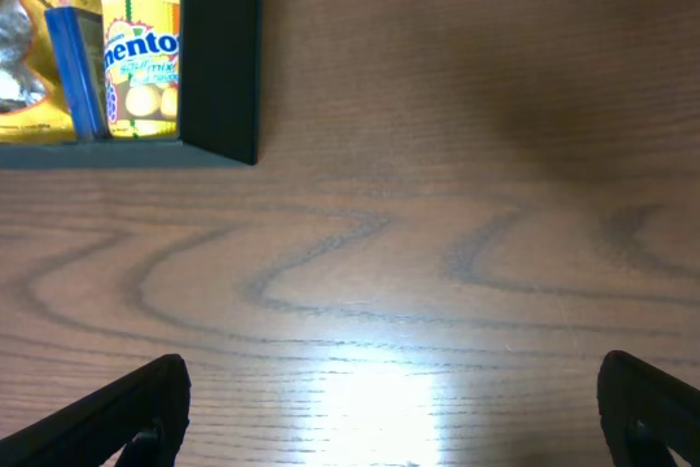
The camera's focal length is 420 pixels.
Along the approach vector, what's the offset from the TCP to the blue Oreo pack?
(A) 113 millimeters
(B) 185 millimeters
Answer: B
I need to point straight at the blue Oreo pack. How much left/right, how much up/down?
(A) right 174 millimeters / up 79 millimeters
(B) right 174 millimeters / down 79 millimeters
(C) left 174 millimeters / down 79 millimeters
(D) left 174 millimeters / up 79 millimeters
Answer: D
